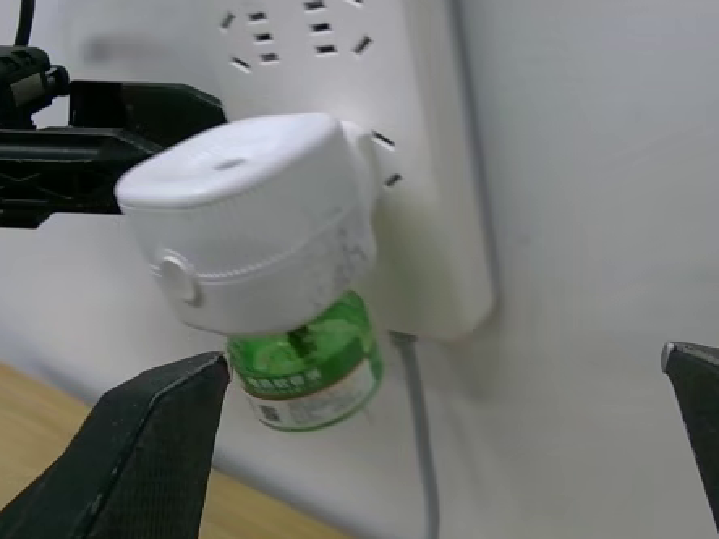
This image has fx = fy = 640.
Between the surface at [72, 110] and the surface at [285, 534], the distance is ten inches.
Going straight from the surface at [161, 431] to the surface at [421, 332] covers seven inches.
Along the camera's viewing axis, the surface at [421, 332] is ten inches out.
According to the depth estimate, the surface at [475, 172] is nine inches from the camera.
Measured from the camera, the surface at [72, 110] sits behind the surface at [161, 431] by seven inches.
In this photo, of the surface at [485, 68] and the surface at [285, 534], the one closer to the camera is the surface at [485, 68].
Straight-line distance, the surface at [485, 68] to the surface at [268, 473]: thirteen inches.
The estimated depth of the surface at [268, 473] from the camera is seventeen inches.
